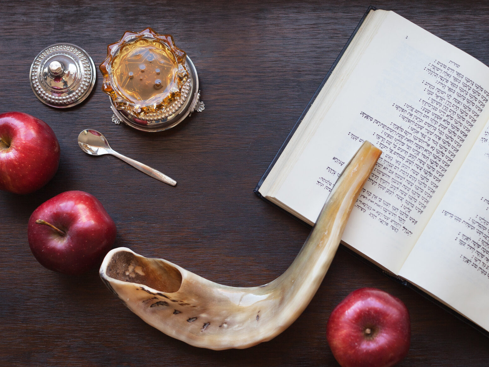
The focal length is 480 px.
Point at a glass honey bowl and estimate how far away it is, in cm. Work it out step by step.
Position in the image: (150, 81)
Edges: (119, 41), (181, 120)
Size in pixels = √((181 − 119)² + (120 − 41)²) = 100 px
True size ≈ 8.8 cm
Depth = focal length × true size / size in pixels = 480 × 8.8 / 100 = 42.2 cm
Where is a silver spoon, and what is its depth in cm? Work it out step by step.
Position in the image: (103, 148)
Edges: (79, 134), (175, 184)
Size in pixels = √((175 − 79)² + (184 − 134)²) = 108 px
True size ≈ 9.9 cm
Depth = focal length × true size / size in pixels = 480 × 9.9 / 108 = 44.0 cm
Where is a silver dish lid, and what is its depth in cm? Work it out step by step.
Position in the image: (62, 75)
Edges: (32, 89), (92, 61)
Size in pixels = √((92 − 32)² + (89 − 61)²) = 66 px
True size ≈ 6.1 cm
Depth = focal length × true size / size in pixels = 480 × 6.1 / 66 = 44.4 cm
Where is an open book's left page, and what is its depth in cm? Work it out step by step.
Position in the image: (402, 125)
Edges: (343, 241), (449, 45)
Size in pixels = √((449 − 343)² + (241 − 45)²) = 223 px
True size ≈ 19.5 cm
Depth = focal length × true size / size in pixels = 480 × 19.5 / 223 = 42.0 cm
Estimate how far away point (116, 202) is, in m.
0.428
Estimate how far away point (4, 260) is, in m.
0.426
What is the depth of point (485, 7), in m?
0.443
